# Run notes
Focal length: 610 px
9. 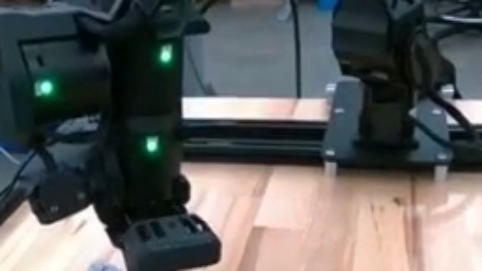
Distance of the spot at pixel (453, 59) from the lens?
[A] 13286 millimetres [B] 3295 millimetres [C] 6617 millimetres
B
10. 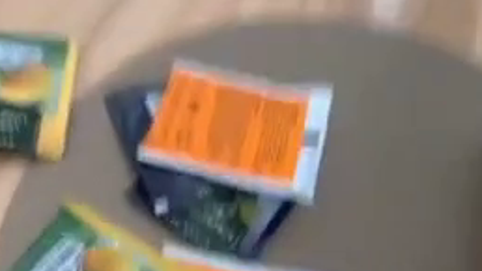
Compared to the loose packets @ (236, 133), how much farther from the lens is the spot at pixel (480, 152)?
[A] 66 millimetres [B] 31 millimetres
A
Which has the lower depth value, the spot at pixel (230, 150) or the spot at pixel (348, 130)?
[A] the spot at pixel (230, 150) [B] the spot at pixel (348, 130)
A
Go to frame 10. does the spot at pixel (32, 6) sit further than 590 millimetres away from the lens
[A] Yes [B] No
B
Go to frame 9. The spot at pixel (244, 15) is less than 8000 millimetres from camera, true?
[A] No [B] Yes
B
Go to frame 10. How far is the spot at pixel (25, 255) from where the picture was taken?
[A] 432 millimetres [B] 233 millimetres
B
